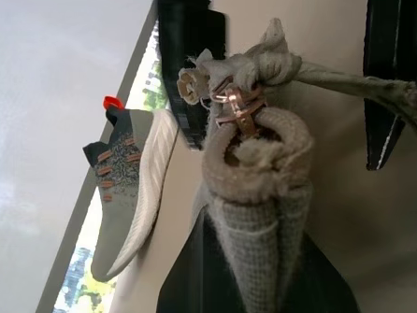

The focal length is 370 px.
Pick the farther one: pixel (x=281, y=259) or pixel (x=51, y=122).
pixel (x=51, y=122)
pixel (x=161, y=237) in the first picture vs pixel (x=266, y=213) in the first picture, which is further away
pixel (x=161, y=237) in the first picture
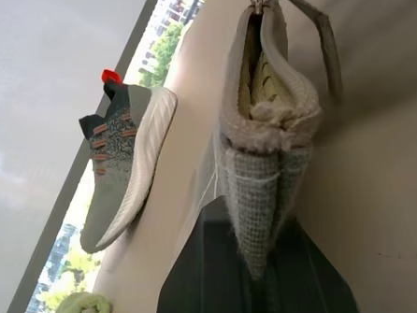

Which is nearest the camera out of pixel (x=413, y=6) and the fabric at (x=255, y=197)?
the fabric at (x=255, y=197)
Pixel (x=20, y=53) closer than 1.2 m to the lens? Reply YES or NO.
YES
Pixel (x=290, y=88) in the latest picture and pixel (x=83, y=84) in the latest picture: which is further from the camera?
pixel (x=83, y=84) in the latest picture
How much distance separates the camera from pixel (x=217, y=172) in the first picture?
0.062 m
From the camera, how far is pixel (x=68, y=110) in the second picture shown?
0.732 m
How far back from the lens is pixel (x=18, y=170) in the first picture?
0.687 m
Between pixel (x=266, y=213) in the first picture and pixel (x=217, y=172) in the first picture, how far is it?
0.011 m
